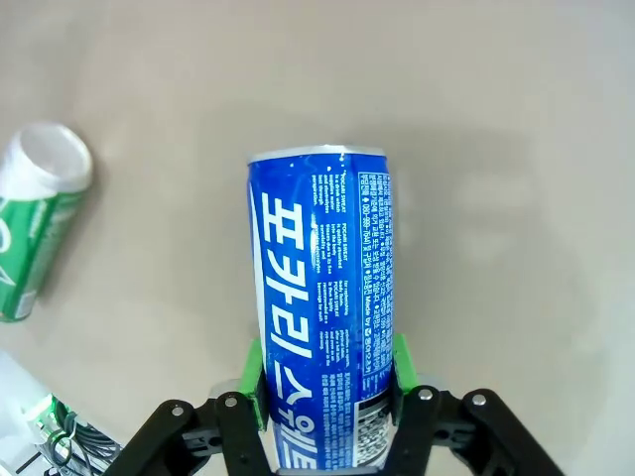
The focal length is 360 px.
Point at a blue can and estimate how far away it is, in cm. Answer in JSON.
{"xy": [322, 308], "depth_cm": 10.1}
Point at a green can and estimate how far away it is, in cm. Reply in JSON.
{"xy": [39, 223], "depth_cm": 14.6}
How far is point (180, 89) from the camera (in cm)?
15.4
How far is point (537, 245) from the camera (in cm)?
13.9
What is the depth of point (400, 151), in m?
0.142
